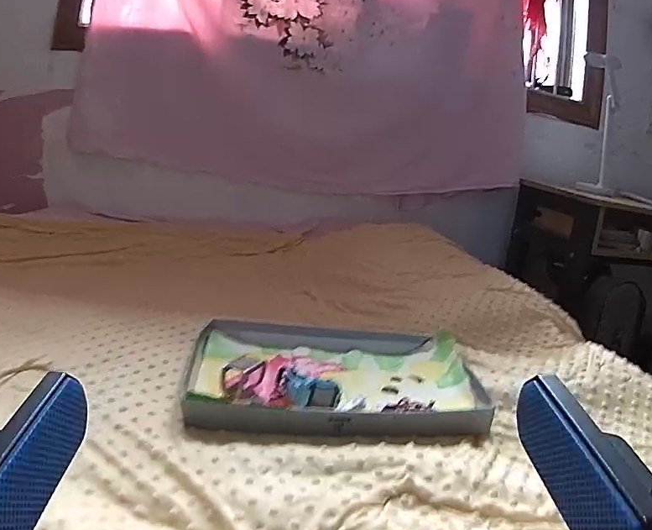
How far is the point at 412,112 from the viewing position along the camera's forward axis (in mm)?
1444

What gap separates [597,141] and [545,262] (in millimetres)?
561

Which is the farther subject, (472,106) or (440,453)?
(472,106)

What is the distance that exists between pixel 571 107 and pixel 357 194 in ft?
2.712

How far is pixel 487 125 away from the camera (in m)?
1.479

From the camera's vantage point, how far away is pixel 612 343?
126.8 centimetres

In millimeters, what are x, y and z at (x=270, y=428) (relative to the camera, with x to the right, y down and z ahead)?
(-56, 171, 519)

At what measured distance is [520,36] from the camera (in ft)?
4.745

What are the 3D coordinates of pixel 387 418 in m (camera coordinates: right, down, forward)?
(0.066, 0.163, 0.530)

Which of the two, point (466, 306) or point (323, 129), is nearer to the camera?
point (466, 306)

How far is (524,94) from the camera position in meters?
1.476

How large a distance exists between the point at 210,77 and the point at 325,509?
1.220 metres

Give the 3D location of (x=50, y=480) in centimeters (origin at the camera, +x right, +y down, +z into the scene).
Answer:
(-5.4, 4.4, 8.6)

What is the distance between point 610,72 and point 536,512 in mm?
1429

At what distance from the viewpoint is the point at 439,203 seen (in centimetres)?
154.1

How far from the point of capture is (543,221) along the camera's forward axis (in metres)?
1.441

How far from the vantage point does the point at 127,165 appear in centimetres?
136.4

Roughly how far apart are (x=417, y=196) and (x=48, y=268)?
3.409 feet

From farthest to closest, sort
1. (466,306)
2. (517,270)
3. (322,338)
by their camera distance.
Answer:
(517,270)
(466,306)
(322,338)

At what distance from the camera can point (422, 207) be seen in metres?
1.533

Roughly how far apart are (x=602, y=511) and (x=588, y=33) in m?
1.889

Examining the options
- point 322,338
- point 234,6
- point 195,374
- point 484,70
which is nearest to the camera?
point 195,374
